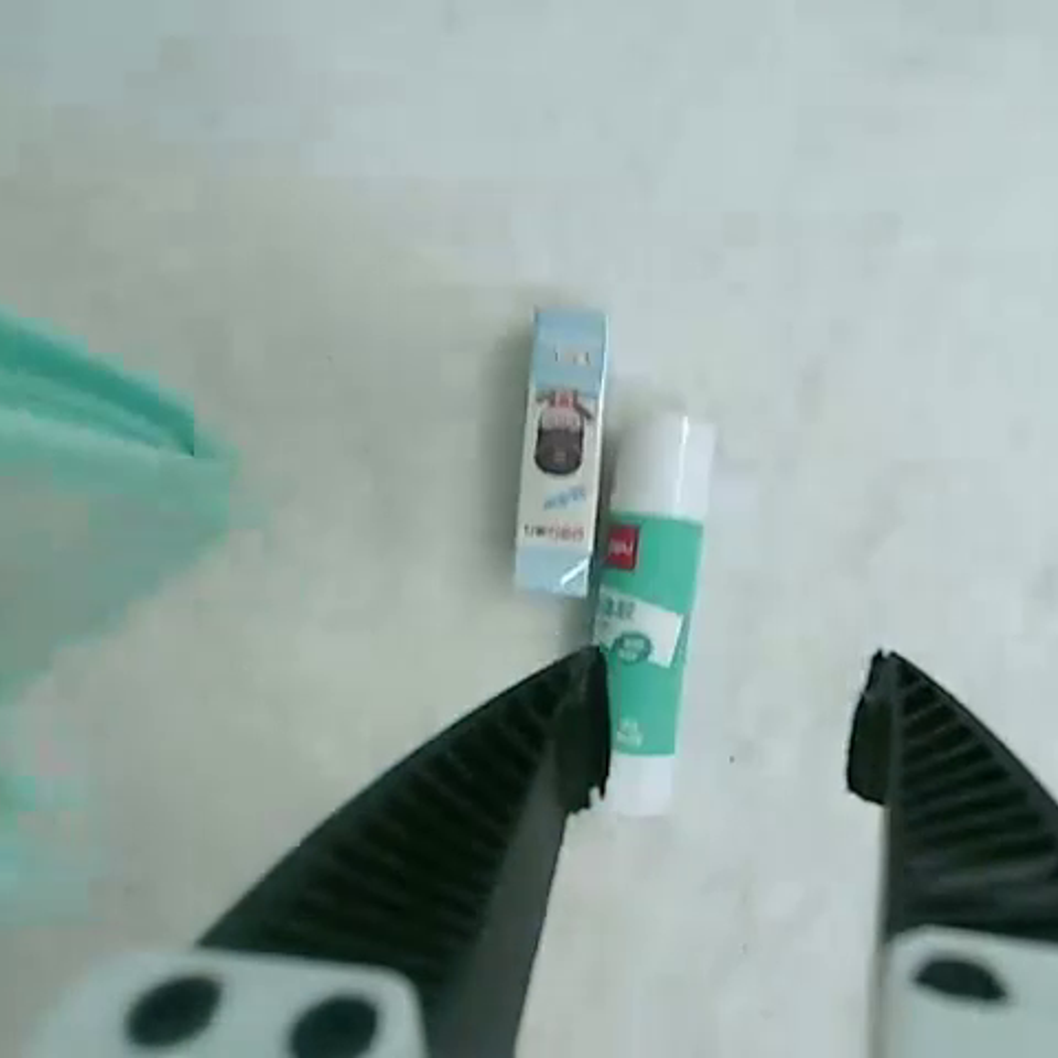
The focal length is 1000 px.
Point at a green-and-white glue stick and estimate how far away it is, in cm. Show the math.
Location: (664, 452)
Edge pixels: (620, 811), (669, 413)
Size in pixels = √((669 - 620)² + (811 - 413)²) = 401 px
Actual size ≈ 8.9 cm
Distance = focal length × actual size / size in pixels = 1000 × 8.9 / 401 = 22.2 cm
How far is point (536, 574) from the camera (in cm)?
21.7
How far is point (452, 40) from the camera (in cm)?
23.9
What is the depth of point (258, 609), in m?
0.227
